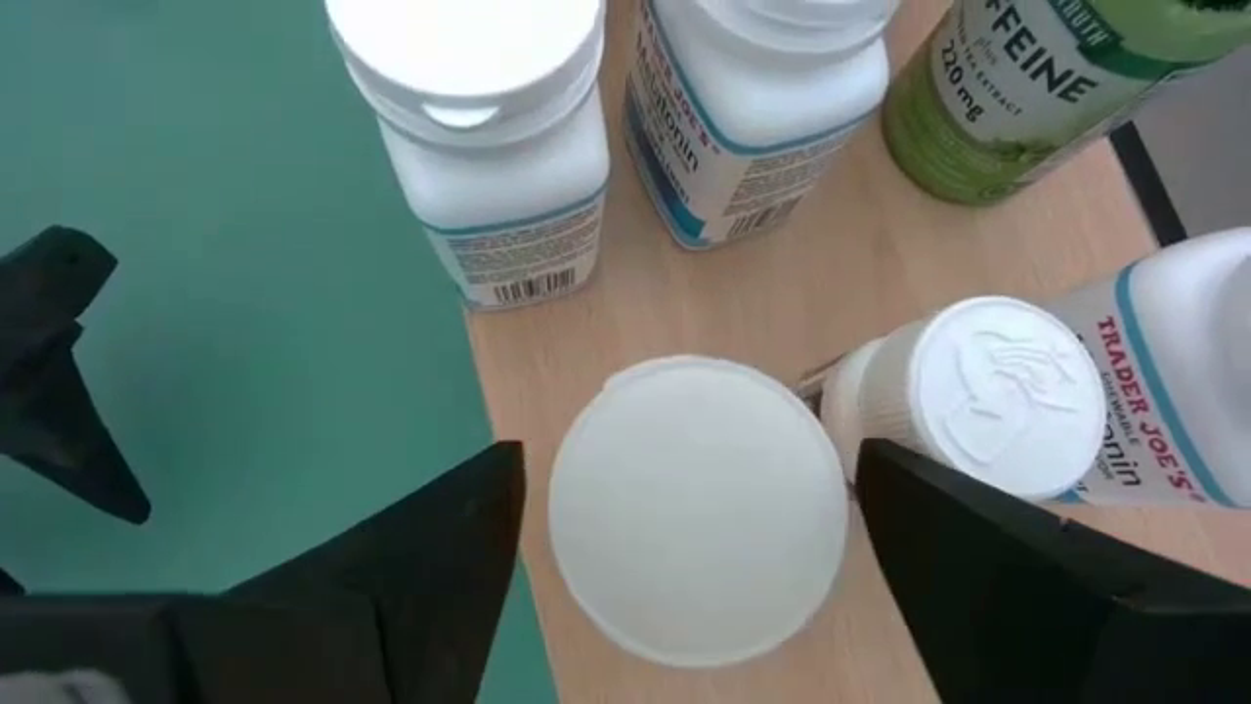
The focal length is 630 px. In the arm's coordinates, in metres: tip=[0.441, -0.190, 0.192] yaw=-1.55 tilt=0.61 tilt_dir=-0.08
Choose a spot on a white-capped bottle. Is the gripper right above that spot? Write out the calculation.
White-capped bottle: pixel (698, 501)
Spot straight below the gripper: (688, 462)
Offset right in the picture ~ -0.001 m
Offset up in the picture ~ -0.007 m
Picture right, in the arm's axes = (cos(yaw), sin(yaw)) = (cos(-1.55), sin(-1.55)) = (0.021, -1.000)
Picture up, in the arm's axes = (-sin(yaw), cos(yaw)) = (1.000, 0.021)
Move = offset right * picture right + offset up * picture up = -0.001 * (0.021, -1.000) + (-0.007) * (1.000, 0.021) = (-0.007, 0.001) m
Goal = tip + move = (0.441, -0.190) + (-0.007, 0.001) = (0.434, -0.189) m
Distance to move = sqrt((-0.007)**2 + 0.001**2) = 0.007 m
Lined up (within 0.02 m)? 0.007 < 0.02, so yes
